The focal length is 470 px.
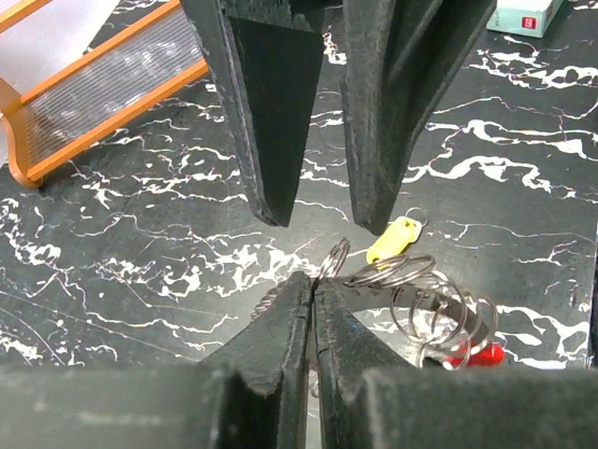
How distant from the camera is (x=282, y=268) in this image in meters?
0.401

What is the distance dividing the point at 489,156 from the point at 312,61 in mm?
283

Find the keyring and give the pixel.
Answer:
(437, 319)

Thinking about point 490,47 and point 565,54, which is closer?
point 565,54

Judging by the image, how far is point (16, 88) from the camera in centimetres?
66.0

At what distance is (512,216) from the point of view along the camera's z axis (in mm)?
350

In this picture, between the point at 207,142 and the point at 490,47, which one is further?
the point at 207,142

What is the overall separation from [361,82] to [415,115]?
0.079 feet

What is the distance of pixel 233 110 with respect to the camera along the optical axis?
11.8cm

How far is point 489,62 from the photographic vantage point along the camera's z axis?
0.433 m

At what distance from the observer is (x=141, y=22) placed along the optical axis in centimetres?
66.2

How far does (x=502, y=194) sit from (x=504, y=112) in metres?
0.086

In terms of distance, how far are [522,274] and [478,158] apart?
0.109 meters

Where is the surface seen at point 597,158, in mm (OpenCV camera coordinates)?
(232, -51, 349)

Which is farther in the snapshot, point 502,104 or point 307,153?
point 307,153

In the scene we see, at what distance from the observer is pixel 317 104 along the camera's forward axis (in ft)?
1.593

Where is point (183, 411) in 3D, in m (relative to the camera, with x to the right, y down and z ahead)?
(-0.008, 0.013, 0.031)

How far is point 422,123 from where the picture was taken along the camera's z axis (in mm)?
121
